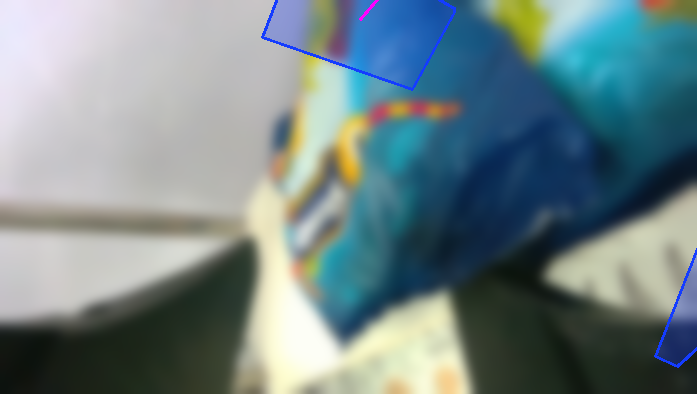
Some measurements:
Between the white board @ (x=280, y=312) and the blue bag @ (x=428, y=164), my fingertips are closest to the blue bag.
